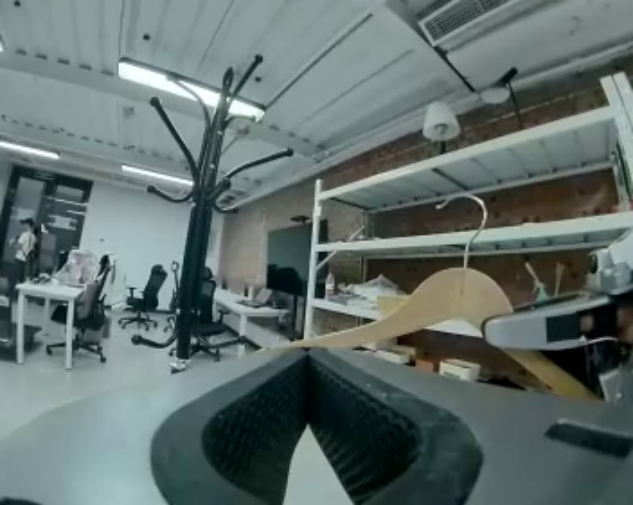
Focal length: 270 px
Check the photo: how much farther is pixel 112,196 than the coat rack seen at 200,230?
3.99 meters
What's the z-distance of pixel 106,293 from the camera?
2.53 meters
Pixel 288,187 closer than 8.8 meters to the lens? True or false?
true
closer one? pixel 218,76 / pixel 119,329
pixel 218,76
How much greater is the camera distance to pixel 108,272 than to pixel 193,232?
1.90 meters
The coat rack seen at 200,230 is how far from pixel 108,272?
2.75 meters
